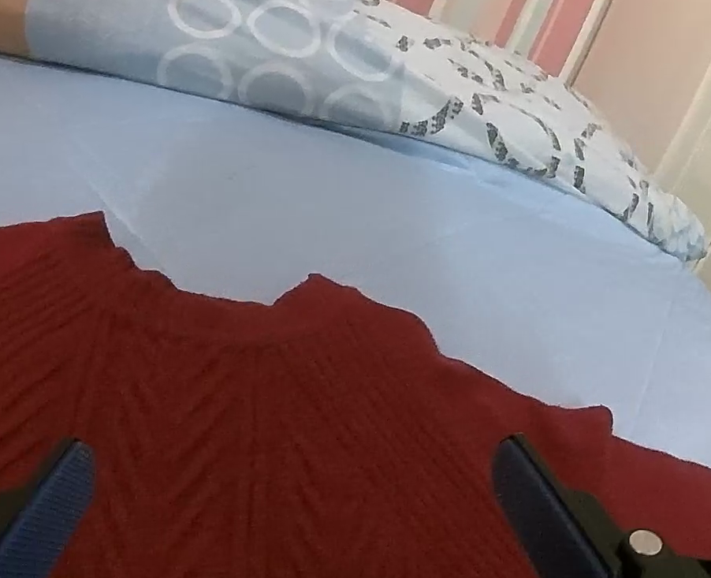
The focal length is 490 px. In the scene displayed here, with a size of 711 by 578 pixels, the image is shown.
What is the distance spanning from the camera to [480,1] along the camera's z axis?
134.4cm

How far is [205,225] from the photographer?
0.328 metres

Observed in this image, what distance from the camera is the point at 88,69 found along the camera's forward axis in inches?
19.45

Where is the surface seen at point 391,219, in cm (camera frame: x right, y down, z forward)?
(3.3, -6.3, 44.4)

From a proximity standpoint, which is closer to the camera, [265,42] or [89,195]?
[89,195]

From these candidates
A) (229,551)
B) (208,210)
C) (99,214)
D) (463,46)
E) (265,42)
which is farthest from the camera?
(463,46)

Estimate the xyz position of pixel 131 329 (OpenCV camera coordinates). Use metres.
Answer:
(-0.107, 0.019, 0.216)

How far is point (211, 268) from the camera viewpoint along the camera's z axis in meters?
0.294

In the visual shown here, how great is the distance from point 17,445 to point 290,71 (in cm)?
50.5

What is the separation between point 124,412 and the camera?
0.179 metres

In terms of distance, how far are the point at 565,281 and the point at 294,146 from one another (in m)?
0.323

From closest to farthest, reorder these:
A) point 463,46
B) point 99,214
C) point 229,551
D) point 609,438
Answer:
point 229,551, point 99,214, point 609,438, point 463,46

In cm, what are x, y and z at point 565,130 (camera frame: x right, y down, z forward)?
(35.0, -25.8, 71.9)

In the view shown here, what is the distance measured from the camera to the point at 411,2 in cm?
133.7

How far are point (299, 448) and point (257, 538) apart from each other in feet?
0.156

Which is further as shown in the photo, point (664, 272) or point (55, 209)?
point (664, 272)

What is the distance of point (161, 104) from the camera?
473 mm

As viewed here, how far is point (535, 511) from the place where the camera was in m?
0.091

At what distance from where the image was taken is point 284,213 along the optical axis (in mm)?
382

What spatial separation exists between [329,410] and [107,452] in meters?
0.104

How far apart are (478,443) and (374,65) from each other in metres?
0.481

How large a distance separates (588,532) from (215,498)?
0.139 metres
